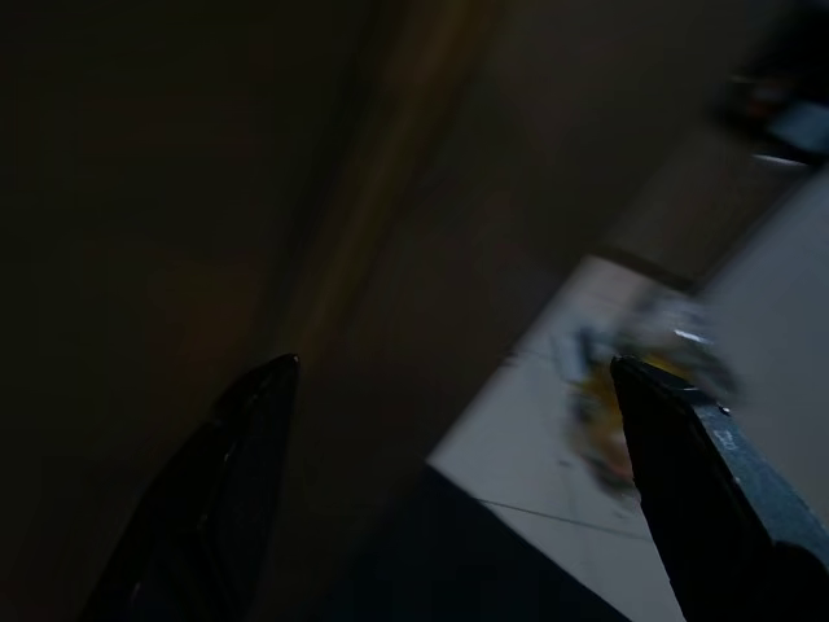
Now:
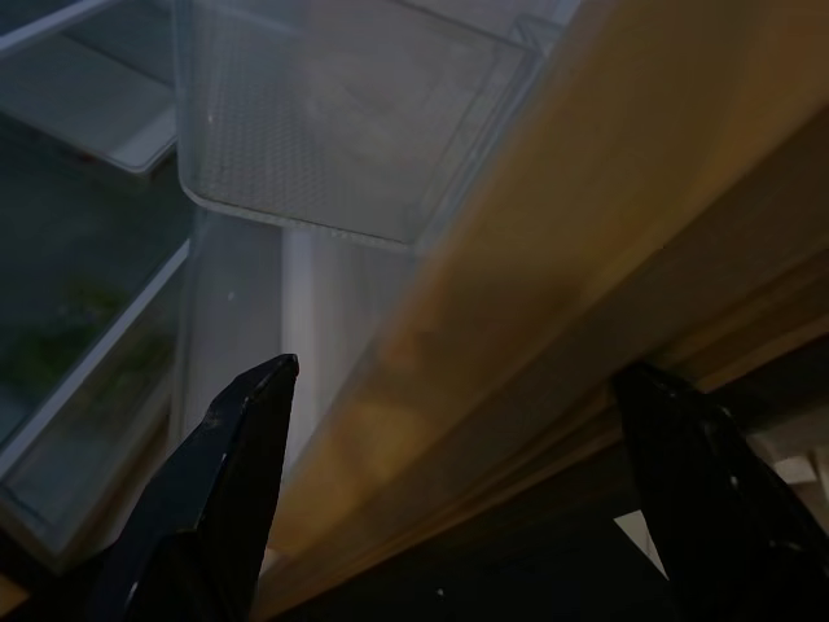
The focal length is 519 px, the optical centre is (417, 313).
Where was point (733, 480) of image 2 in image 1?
on the gripper
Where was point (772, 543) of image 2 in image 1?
on the gripper
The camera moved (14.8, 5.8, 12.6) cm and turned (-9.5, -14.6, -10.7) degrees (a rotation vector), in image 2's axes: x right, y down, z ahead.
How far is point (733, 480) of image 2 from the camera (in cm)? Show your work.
Same point in image 1: it moves with the camera, so can't triangulate
Estimated depth ≈ 7.1 cm
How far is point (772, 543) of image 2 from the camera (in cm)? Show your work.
Same point in image 1: it moves with the camera, so can't triangulate
Estimated depth ≈ 6.4 cm
